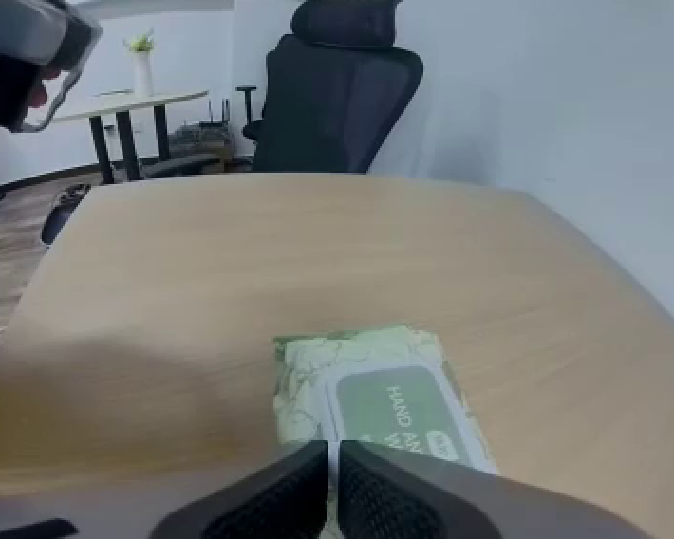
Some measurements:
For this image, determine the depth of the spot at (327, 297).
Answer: 27.1cm
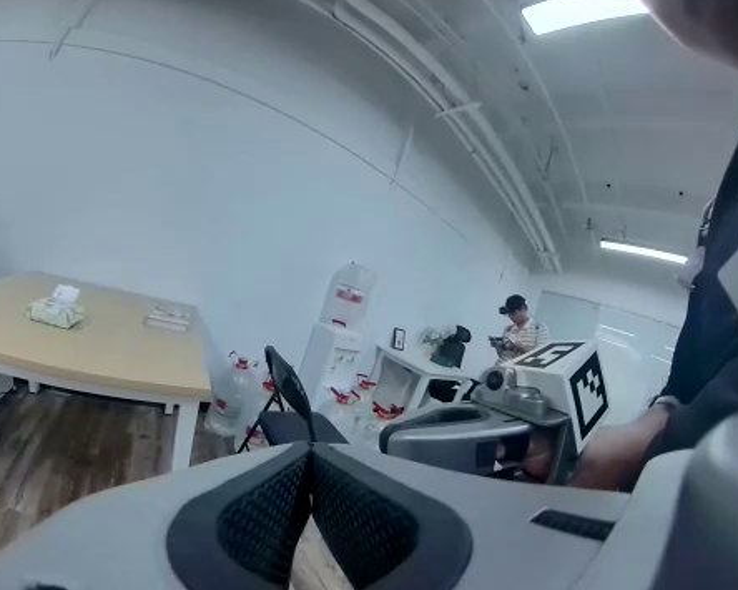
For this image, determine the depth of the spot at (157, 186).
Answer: 105.6cm
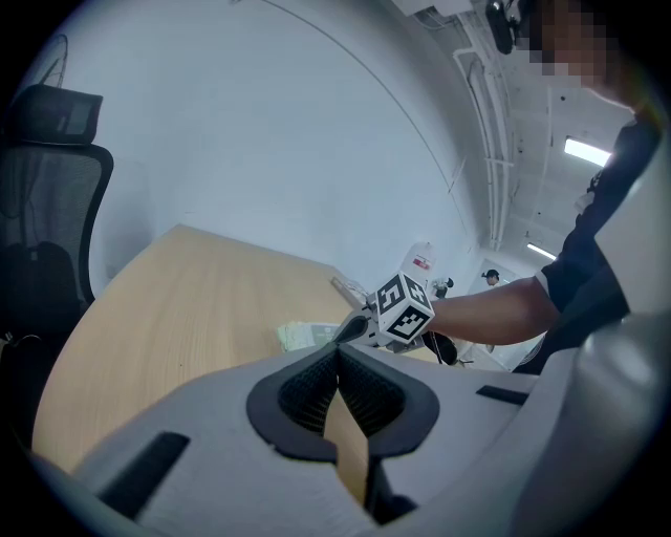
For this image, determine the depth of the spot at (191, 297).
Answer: 29.0cm
